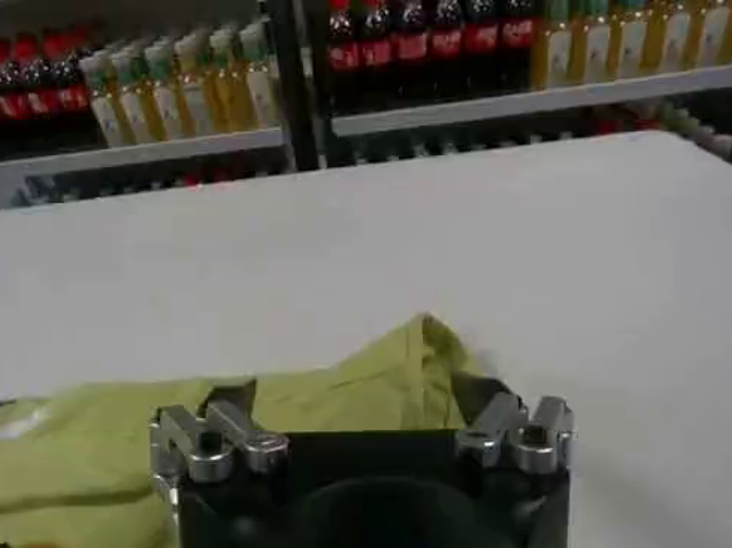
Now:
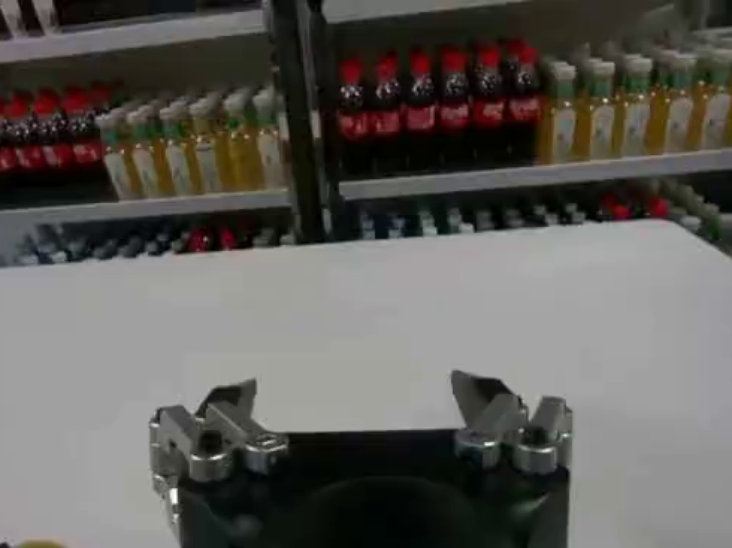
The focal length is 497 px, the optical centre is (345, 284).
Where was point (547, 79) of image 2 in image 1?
[541, 0]
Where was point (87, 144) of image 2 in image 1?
[72, 89]
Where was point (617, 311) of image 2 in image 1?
[612, 213]
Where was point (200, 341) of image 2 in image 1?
[207, 261]
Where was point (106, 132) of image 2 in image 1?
[91, 75]
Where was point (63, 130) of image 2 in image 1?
[46, 76]
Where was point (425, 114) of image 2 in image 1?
[416, 42]
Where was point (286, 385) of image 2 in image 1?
[294, 294]
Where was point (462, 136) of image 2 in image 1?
[455, 64]
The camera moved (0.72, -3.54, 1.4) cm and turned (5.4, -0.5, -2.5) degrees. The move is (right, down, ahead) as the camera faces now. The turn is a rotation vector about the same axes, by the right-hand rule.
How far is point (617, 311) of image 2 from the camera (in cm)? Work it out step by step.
In image 1: (612, 213)
Lens distortion: small
Corrected for the turn = (612, 213) rotated by (-5.4, 0.5, 2.5) degrees = (617, 272)
Parallax in y = 272 - 311 = -39 px
Pixels from centre = 272 - 284 = -12 px
Depth = (focal length * move down - pixels from centre * move ahead) / parallax = (497 * (-3.54) - (-12) * 1.4) / (-39) = (-1759.38 - (-16.8)) / (-39) = -1742.58 / (-39) = 44.7 cm
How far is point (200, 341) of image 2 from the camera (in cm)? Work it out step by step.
In image 1: (207, 261)
Lens distortion: small
Corrected for the turn = (207, 261) rotated by (-5.4, 0.5, 2.5) degrees = (212, 302)
Parallax in y = 302 - 341 = -39 px
Pixels from centre = 302 - 284 = 18 px
Depth = (focal length * move down - pixels from centre * move ahead) / parallax = (497 * (-3.54) - 18 * 1.4) / (-39) = (-1759.38 - 25.2) / (-39) = -1784.58 / (-39) = 45.8 cm
